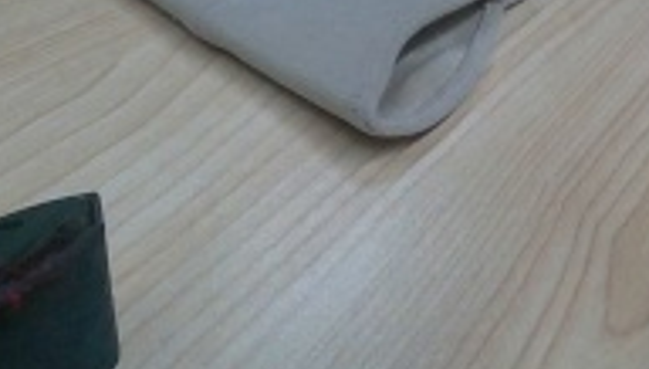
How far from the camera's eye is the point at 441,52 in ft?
0.628

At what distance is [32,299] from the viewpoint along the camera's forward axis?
0.237ft

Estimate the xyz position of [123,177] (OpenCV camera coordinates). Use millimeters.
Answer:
(-42, -1, 161)

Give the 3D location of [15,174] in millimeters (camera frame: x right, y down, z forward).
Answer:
(-64, -2, 162)

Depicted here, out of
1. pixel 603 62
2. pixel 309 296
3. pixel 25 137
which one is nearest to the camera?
pixel 309 296

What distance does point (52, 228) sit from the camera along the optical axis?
79 millimetres

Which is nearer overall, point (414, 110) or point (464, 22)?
point (414, 110)

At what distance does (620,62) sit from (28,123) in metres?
0.147

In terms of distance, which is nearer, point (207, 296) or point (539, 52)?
point (207, 296)

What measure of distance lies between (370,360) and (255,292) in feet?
0.085

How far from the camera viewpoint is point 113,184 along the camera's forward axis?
0.524ft

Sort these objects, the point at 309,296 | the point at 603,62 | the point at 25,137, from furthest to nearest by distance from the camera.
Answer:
the point at 603,62, the point at 25,137, the point at 309,296

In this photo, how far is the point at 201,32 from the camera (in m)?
0.193

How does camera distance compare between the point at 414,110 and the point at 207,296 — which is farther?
the point at 414,110

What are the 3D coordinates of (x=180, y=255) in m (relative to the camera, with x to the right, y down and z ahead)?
(-0.028, 0.014, 0.147)

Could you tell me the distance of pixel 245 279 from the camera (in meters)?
0.143

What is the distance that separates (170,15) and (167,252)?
0.260 ft

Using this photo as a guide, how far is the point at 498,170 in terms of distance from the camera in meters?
0.162

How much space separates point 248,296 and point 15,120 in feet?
0.240

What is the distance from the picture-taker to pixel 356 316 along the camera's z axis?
13.7 cm

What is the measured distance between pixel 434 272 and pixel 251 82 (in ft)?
0.227

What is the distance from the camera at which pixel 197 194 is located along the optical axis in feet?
0.518

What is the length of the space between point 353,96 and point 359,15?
0.129ft
